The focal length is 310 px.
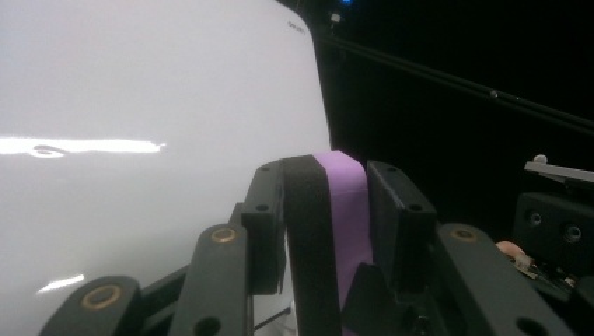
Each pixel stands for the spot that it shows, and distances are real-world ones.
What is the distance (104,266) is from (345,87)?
4.477 feet

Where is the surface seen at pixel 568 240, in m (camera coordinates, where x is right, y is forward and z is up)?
(0.127, 0.142, -0.034)

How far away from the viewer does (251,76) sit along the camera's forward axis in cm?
26.6

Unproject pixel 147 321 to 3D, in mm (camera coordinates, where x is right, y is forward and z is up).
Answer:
(-29, 60, -30)

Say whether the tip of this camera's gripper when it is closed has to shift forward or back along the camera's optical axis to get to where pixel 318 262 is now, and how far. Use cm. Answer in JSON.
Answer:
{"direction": "back", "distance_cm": 1.9}

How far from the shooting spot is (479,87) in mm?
1118

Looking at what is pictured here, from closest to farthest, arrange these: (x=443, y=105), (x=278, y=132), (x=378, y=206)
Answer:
(x=378, y=206) < (x=278, y=132) < (x=443, y=105)

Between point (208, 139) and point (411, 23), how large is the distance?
51.65 inches

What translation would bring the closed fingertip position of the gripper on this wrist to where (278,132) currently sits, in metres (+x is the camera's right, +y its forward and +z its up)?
(-0.027, 0.164, 0.040)

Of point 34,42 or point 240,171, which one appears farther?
point 240,171

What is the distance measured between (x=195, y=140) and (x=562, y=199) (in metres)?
0.212

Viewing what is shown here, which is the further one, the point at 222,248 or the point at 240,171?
the point at 240,171

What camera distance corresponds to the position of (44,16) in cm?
15.2

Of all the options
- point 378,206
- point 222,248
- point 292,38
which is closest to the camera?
point 222,248

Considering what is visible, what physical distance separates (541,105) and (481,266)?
4.277 ft

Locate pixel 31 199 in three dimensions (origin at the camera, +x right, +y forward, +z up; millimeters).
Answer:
(-118, 133, -14)

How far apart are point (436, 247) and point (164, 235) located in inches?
6.09

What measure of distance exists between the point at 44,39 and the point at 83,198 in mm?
81

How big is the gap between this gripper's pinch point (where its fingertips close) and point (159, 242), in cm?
11.2

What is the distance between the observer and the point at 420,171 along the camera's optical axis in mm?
1284

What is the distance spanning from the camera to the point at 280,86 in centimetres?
29.7

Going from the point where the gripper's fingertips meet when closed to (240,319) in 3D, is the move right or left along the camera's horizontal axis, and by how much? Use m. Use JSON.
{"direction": "left", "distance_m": 0.019}

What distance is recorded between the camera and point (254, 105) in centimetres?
25.9

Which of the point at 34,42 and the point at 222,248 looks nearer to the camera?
the point at 222,248

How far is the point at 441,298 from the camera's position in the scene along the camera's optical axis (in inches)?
2.65

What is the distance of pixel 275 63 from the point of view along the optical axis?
0.976ft

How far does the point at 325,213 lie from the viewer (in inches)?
3.74
